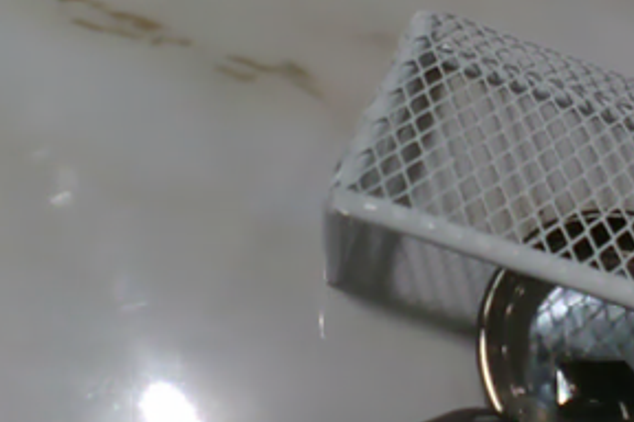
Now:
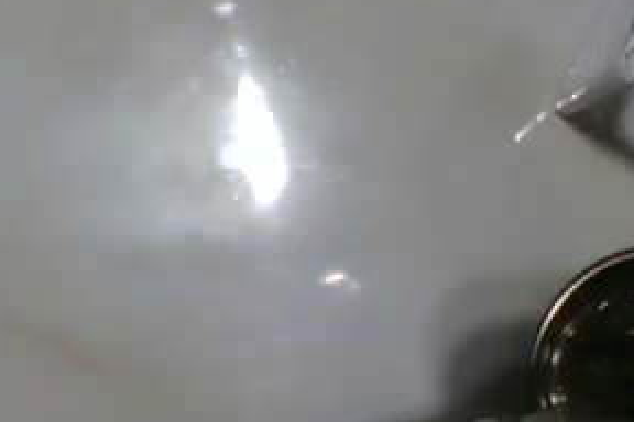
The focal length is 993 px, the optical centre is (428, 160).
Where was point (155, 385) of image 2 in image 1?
out of view
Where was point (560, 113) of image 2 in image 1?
[329, 282]
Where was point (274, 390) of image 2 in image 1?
out of view
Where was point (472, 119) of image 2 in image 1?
[241, 302]
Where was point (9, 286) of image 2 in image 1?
out of view
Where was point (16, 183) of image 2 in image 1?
out of view
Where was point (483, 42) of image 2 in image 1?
[244, 226]
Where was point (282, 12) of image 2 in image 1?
[36, 228]
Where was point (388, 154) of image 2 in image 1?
[157, 352]
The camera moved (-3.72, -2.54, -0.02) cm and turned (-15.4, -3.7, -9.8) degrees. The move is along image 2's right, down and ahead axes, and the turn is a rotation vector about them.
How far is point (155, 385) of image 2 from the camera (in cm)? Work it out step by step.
Match in image 1: out of view, so can't triangulate
Depth by eye ≈ 21.4 cm
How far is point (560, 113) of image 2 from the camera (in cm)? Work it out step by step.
Match in image 1: (329, 282)
Lens distortion: small
With the camera's turn undone = (329, 282) rotated by (15.4, 3.7, 9.8) degrees = (397, 1)
Parallax in x = 397 − 560 = -163 px
Pixels from centre = 397 − 428 = -31 px
Depth = (focal length × move right − pixels from centre × move ahead) / parallax = (993 × (-3.72) − (-31) × (-0.02)) / (-163) = (-3693.96 − 0.62) / (-163) = -3694.58 / (-163) = 22.7 cm
